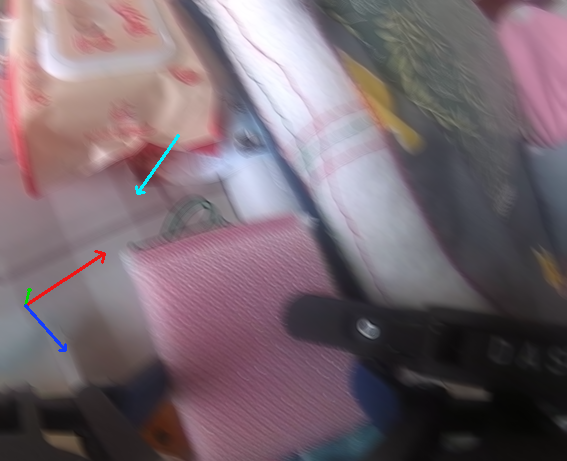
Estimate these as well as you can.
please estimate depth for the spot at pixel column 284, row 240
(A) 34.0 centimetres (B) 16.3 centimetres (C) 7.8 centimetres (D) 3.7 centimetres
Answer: B
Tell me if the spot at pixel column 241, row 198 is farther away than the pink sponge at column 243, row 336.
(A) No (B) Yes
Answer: B
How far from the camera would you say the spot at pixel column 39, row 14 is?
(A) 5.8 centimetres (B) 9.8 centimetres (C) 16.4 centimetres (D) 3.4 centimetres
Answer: C
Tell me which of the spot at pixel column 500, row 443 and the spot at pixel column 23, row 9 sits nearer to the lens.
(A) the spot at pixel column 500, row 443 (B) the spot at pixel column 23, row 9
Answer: A
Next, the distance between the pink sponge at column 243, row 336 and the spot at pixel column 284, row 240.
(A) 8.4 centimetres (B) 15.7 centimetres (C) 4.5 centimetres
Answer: C
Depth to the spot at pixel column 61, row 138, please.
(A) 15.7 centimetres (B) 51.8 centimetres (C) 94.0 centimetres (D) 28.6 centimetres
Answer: A
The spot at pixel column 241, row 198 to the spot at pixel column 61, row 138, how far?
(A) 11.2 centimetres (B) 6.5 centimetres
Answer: A
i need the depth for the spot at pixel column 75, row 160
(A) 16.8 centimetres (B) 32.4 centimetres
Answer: A
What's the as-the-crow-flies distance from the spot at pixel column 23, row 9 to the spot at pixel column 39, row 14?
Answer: 1.8 centimetres
